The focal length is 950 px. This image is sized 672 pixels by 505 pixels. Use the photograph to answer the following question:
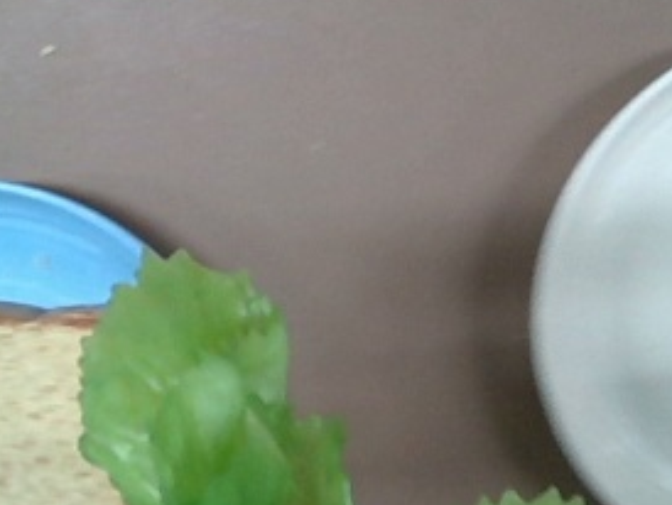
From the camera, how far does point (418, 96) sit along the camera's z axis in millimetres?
343

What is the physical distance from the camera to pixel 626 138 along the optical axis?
0.32 m

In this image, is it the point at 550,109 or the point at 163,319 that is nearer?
the point at 163,319

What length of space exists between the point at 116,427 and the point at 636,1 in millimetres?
257

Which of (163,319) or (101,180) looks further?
(101,180)

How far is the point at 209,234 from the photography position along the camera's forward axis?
0.35 meters

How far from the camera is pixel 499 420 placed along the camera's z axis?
360 mm

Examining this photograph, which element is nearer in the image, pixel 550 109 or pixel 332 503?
pixel 332 503

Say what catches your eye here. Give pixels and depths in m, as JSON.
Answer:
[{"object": "lettuce", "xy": [241, 435], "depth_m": 0.150}]

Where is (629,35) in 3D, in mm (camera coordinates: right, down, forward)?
(103, -76, 337)

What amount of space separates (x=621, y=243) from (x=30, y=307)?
21.5 cm

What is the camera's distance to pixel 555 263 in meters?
0.33

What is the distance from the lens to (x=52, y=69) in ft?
1.14

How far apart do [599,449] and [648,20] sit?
0.15m

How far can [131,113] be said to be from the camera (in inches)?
13.71

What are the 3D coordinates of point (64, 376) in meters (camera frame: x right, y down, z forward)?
(-0.097, 0.044, 0.337)

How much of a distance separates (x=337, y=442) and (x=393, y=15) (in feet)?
0.67

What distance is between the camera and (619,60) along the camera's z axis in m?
0.34
